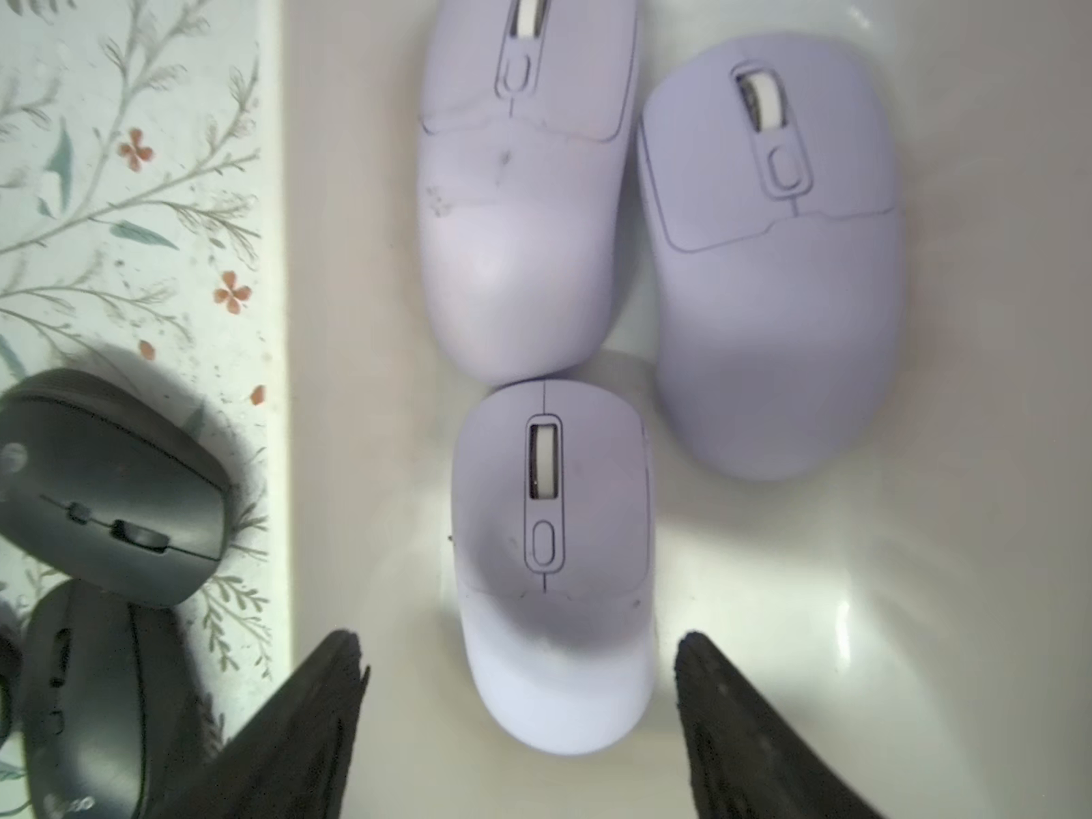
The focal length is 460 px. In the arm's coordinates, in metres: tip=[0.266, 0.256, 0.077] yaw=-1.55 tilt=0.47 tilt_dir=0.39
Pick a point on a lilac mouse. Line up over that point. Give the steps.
Lilac mouse: at (553, 504)
Going straight down, the gripper lands at: (535, 614)
Gap right in the image ~ 0.004 m
Gap up in the image ~ 0.027 m
Image right, in the arm's axes = (cos(yaw), sin(yaw)) = (cos(-1.55), sin(-1.55)) = (0.021, -1.000)
Image up, in the arm's axes = (-sin(yaw), cos(yaw)) = (1.000, 0.021)
Move = gap right * image right + gap up * image up = 0.004 * (0.021, -1.000) + 0.027 * (1.000, 0.021) = (0.027, -0.003) m
New position = tip + move = (0.266, 0.256) + (0.027, -0.003) = (0.293, 0.253) m
Length of the move = sqrt(0.027**2 + (-0.003)**2) = 0.027 m
Lined up before moving (within 0.02 m)? 0.027 >= 0.02, so no
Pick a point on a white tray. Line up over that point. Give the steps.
White tray: at (894, 604)
Going straight down, the gripper lands at: (535, 614)
Gap right in the image ~ 0.105 m
Gap up in the image ~ -0.007 m (as if seen from straight overhead; perspective puts the point's pixel above the landing spot)
Image right, in the arm's axes = (cos(yaw), sin(yaw)) = (cos(-1.55), sin(-1.55)) = (0.021, -1.000)
Image up, in the arm's axes = (-sin(yaw), cos(yaw)) = (1.000, 0.021)
Move = gap right * image right + gap up * image up = 0.105 * (0.021, -1.000) + (-0.007) * (1.000, 0.021) = (-0.005, -0.105) m
New position = tip + move = (0.266, 0.256) + (-0.005, -0.105) = (0.261, 0.151) m
Length of the move = sqrt((-0.005)**2 + (-0.105)**2) = 0.105 m
Lined up before moving (within 0.02 m)? 0.105 >= 0.02, so no
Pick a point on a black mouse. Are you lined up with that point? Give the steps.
Black mouse: at (102, 490)
Going straight down, the gripper lands at: (535, 614)
Gap right in the image ~ -0.148 m
Gap up in the image ~ 0.020 m
Image right, in the arm's axes = (cos(yaw), sin(yaw)) = (cos(-1.55), sin(-1.55)) = (0.021, -1.000)
Image up, in the arm's axes = (-sin(yaw), cos(yaw)) = (1.000, 0.021)
Move = gap right * image right + gap up * image up = -0.148 * (0.021, -1.000) + 0.020 * (1.000, 0.021) = (0.017, 0.148) m
New position = tip + move = (0.266, 0.256) + (0.017, 0.148) = (0.283, 0.404) m
Length of the move = sqrt(0.017**2 + 0.148**2) = 0.149 m
Lined up (within 0.02 m)? 0.149 >= 0.02, so no
